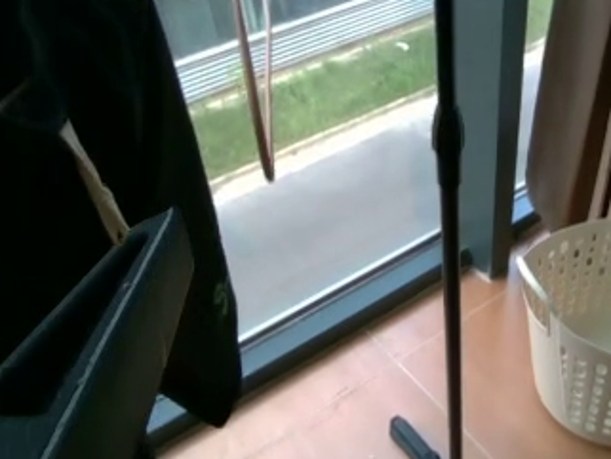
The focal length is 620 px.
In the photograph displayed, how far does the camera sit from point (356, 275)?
136.0 cm

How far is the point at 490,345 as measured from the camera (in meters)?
1.252

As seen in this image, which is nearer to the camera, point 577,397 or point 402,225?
point 577,397

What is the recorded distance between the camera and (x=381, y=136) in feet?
4.156

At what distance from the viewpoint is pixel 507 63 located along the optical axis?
119.9 cm

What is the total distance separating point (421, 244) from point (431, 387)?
14.53 inches

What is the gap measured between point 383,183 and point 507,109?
0.300 m

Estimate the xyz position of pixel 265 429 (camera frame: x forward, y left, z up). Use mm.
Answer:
(1107, 69, -357)

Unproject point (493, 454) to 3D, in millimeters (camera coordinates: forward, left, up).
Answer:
(1070, -339, -405)

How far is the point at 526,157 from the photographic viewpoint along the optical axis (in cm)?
147.3

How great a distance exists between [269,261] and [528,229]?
2.291 ft

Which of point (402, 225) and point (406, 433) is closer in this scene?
point (406, 433)

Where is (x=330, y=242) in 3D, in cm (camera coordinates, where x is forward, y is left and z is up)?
(132.4, -5.6, -2.9)

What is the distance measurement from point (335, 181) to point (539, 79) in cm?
51.5

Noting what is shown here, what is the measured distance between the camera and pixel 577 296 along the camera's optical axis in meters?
1.180

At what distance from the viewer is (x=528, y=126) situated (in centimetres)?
144.7

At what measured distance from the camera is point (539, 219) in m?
1.540

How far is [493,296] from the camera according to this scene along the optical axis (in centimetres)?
136.6

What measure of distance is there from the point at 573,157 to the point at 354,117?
1.719ft

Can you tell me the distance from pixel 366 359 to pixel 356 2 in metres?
0.666
